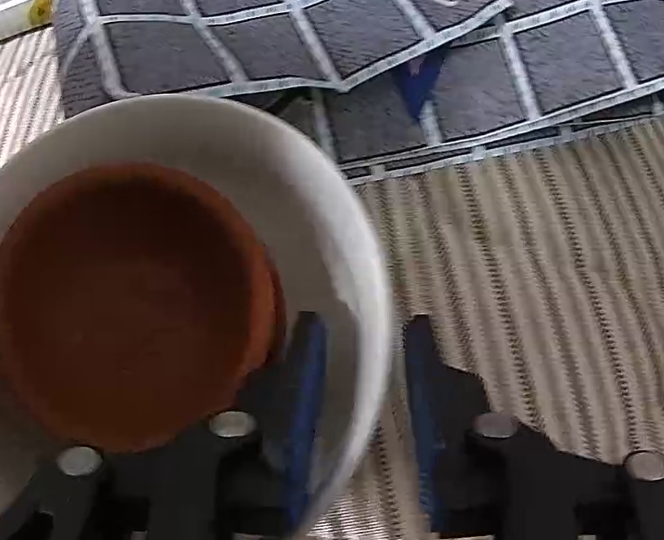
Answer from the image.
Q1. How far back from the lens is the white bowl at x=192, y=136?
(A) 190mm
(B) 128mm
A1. (B)

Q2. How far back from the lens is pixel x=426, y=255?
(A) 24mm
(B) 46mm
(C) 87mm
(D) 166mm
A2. (D)

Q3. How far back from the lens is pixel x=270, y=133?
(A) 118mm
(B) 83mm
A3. (A)

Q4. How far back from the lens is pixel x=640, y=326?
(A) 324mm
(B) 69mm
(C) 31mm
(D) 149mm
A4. (D)

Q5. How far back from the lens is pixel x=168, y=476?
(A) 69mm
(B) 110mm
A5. (A)

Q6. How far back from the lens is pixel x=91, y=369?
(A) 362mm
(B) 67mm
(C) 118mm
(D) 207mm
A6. (C)

